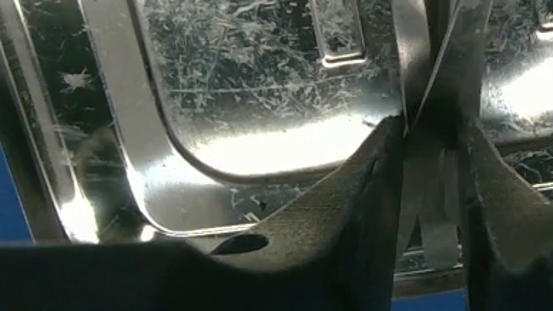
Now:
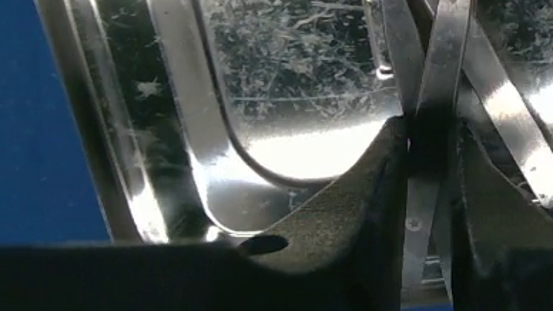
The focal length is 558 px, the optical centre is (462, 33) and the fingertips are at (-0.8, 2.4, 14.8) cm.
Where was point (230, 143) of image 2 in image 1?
[166, 137]
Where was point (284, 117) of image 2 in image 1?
[224, 109]
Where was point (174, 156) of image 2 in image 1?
[105, 152]
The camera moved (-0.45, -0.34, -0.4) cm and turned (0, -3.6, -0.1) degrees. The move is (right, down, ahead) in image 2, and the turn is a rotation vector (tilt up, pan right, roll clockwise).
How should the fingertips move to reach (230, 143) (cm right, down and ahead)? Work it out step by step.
In image 1: (166, 137)
Lens distortion: small
Without the rotation = (166, 137) rotated by (0, 3.6, 0.1) degrees = (209, 133)
Disparity in x = 209 - 230 = -21 px
Pixels from centre = 209 - 462 = -253 px
Depth = (focal length * move right - pixels from centre * move ahead) / disparity = (558 * (-0.45) - (-253) * (-0.4)) / (-21) = (-251.1 - 101.2) / (-21) = -352.3 / (-21) = 16.8 cm
Right of the camera = (x - centre x) * depth / focal length = (230 - 462) * 16.8 / 558 = -7.0 cm
Down from the camera = (y - centre y) * depth / focal length = (143 - 33) * 16.8 / 558 = 3.3 cm
From the fingertips = (right, down, depth) - fingertips = (-7.0, 3.3, 16.8) - (-0.8, 2.4, 14.8) = (-6.2, 0.9, 2.0) cm
Between the fingers? no
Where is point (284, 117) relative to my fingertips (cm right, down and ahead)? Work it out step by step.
In image 1: (224, 109)
Lens distortion: small
Without the rotation = (224, 109) rotated by (0, 3.6, 0.1) degrees = (264, 107)
Disparity in x = 264 - 284 = -20 px
Pixels from centre = 264 - 462 = -198 px
Depth = (focal length * move right - pixels from centre * move ahead) / disparity = (558 * (-0.45) - (-198) * (-0.4)) / (-20) = (-251.1 - 79.2) / (-20) = -330.3 / (-20) = 16.5 cm
Right of the camera = (x - centre x) * depth / focal length = (284 - 462) * 16.5 / 558 = -5.3 cm
Down from the camera = (y - centre y) * depth / focal length = (117 - 33) * 16.5 / 558 = 2.5 cm
From the fingertips = (right, down, depth) - fingertips = (-5.3, 2.5, 16.5) - (-0.8, 2.4, 14.8) = (-4.5, 0.1, 1.7) cm
Between the fingers? maybe
